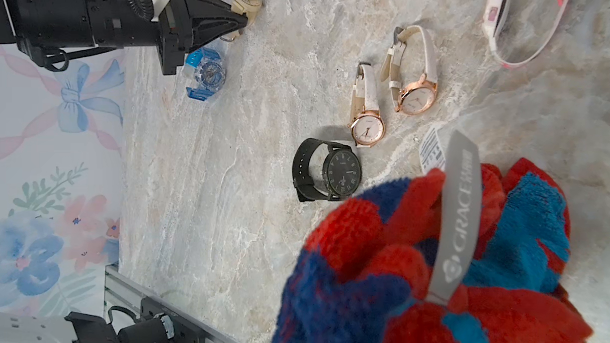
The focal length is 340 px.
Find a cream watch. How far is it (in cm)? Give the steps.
Position in the image: (414, 98)
Endpoints: (406, 27), (410, 114)
Apparent span = sqrt((410 - 406)^2 + (114 - 27)^2) = 87 px
Real span ≈ 7.0 cm
Depth = focal length * real span / apparent span = 340 * 7.0 / 87 = 27.4 cm
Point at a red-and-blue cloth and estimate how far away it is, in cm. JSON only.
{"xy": [367, 299], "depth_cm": 7.4}
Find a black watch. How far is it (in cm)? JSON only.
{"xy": [341, 167], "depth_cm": 30.2}
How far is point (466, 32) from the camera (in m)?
0.259
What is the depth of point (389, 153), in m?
0.299
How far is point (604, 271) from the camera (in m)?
0.203
